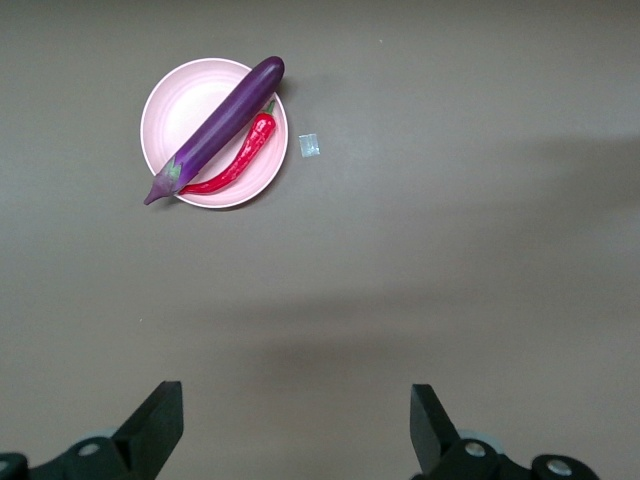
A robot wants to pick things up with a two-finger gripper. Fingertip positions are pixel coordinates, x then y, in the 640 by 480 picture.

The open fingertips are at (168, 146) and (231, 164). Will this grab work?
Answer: Yes

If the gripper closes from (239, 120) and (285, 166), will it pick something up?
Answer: No

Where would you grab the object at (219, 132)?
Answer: [[220, 100], [267, 148]]

